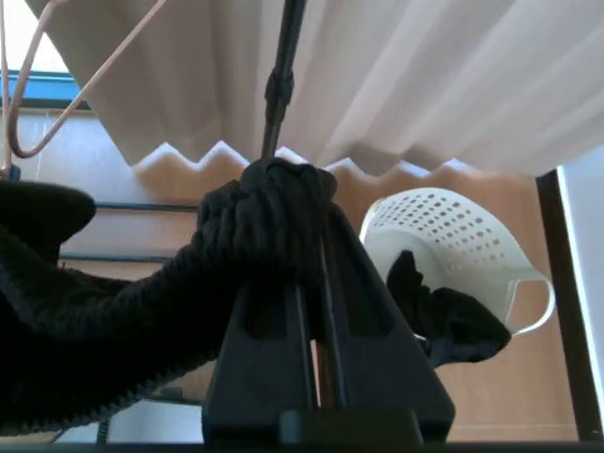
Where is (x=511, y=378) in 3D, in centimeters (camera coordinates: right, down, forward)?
(65.5, 47.6, 132.9)

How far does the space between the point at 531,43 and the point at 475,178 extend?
0.732 metres

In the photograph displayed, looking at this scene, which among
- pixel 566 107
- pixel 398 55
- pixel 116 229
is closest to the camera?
pixel 398 55

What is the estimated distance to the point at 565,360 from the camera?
1.365 m

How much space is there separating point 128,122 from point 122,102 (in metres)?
0.099

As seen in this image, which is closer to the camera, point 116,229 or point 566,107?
point 566,107

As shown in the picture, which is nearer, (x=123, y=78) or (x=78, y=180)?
(x=123, y=78)

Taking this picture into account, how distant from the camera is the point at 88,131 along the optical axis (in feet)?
4.244

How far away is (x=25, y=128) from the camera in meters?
1.252

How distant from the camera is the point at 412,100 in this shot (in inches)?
39.21

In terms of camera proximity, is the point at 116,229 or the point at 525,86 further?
the point at 116,229

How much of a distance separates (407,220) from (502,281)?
0.310 m

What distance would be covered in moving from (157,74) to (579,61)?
0.873m

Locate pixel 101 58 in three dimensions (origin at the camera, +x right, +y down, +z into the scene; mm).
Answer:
(-410, -344, 801)

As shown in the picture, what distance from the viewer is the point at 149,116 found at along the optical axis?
1.087 m

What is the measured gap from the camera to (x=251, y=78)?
0.871 metres

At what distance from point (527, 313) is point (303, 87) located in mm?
1034

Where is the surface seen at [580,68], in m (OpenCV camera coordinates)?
(0.579, -0.330, 0.891)

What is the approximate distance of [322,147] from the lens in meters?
1.217

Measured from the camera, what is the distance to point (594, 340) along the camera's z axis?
4.154 ft

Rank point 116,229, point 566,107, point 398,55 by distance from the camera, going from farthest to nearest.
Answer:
point 116,229
point 566,107
point 398,55

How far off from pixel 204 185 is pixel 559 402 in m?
1.312

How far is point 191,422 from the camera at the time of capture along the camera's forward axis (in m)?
0.895
